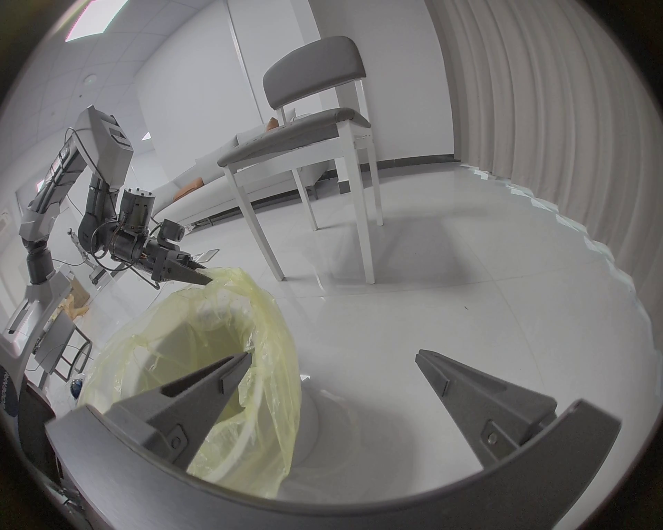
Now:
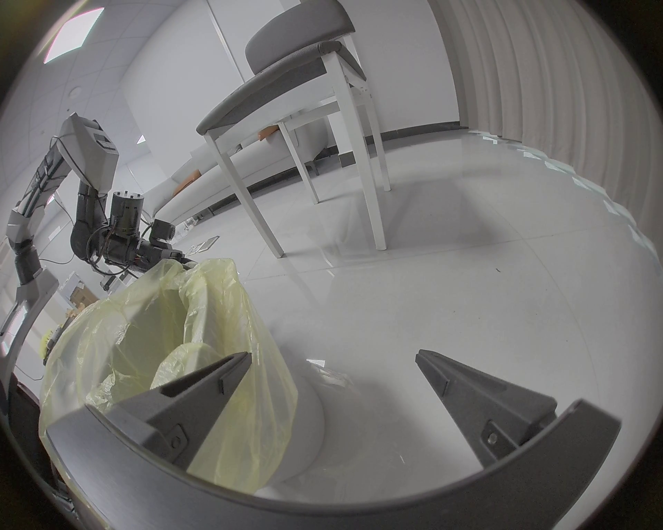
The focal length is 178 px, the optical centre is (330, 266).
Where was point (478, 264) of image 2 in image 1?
[450, 301]
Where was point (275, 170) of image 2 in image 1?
[277, 191]
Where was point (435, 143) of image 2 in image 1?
[429, 176]
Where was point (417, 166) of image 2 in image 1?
[410, 201]
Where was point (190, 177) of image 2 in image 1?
[192, 184]
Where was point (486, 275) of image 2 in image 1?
[456, 312]
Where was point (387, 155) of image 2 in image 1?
[382, 187]
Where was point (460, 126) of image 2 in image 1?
[454, 159]
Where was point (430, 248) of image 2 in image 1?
[411, 285]
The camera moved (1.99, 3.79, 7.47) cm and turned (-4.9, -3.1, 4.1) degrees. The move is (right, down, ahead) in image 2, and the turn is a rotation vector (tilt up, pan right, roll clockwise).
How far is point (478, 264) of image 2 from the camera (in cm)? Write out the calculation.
Match in image 1: (450, 301)
Lens distortion: too large to triangulate
Depth ≈ 30.3 cm
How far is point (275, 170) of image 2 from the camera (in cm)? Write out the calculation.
Match in image 1: (277, 191)
Lens distortion: too large to triangulate
Depth ≈ 120.4 cm
